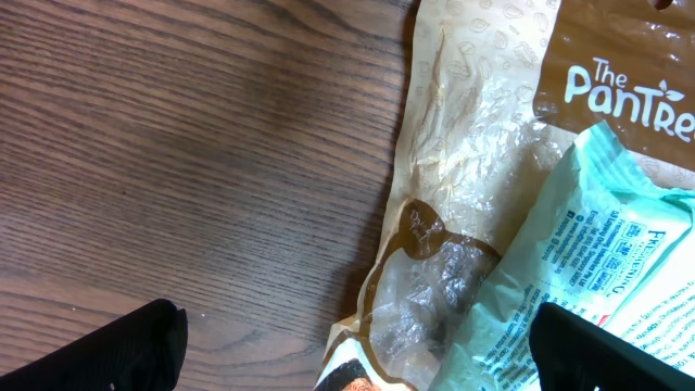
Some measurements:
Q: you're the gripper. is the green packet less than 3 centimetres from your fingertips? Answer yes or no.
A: No.
